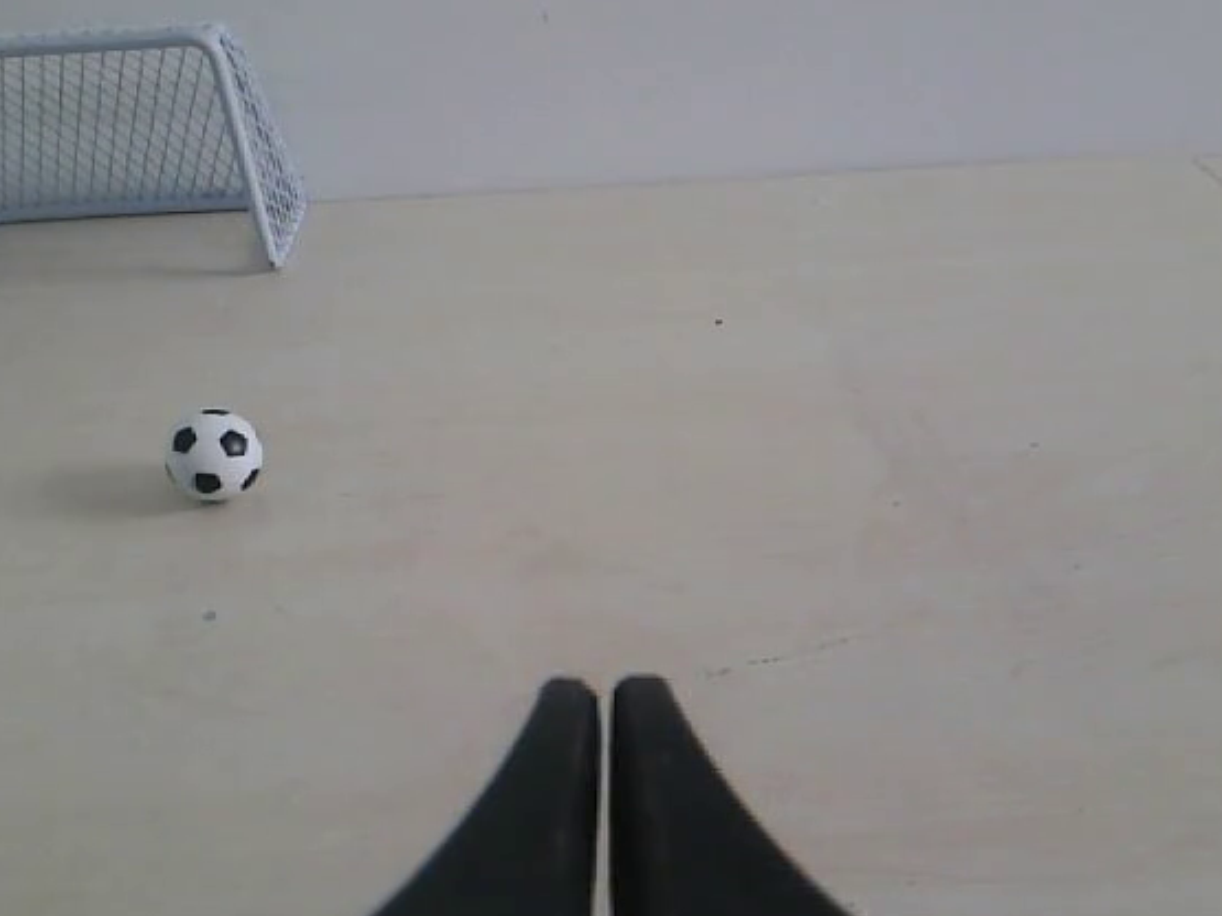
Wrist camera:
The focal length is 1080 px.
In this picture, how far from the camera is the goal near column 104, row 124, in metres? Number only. 0.623
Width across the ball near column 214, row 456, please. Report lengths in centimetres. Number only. 3.4
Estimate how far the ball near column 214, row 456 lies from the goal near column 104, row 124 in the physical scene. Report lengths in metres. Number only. 0.317
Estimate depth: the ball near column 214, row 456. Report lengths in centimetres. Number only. 41.1
